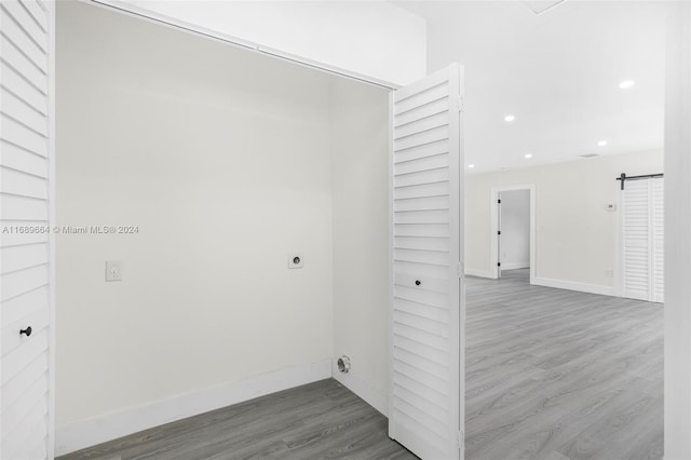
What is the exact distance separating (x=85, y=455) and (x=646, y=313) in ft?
22.1

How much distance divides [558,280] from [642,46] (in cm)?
558

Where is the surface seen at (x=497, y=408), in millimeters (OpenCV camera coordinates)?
(1092, 1286, 2445)

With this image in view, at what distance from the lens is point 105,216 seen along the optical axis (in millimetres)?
2061

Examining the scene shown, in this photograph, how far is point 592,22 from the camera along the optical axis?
220 centimetres

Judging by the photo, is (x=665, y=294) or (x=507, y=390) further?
(x=507, y=390)

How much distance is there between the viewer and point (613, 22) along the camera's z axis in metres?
2.20

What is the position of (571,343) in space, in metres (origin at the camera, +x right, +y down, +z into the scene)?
(2.50, 1.26, 3.75)

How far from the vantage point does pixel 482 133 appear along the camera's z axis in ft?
16.3

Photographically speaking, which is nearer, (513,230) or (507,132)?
(507,132)

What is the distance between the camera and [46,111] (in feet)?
3.66

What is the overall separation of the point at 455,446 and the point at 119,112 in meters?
2.70

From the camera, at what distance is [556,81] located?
122 inches

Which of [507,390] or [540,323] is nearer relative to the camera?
[507,390]

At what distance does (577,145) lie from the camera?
552 centimetres

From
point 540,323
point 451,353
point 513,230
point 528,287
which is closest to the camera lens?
point 451,353

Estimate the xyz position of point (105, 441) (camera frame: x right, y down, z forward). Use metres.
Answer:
(-1.44, 1.26, 2.04)

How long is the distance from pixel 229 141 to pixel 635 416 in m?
3.46

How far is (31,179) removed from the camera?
1.04 meters

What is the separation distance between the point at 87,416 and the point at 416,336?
1.99m

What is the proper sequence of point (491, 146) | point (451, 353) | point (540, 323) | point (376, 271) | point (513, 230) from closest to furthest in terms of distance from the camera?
point (451, 353)
point (376, 271)
point (540, 323)
point (491, 146)
point (513, 230)

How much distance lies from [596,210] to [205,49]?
7100mm

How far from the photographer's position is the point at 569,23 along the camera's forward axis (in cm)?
222
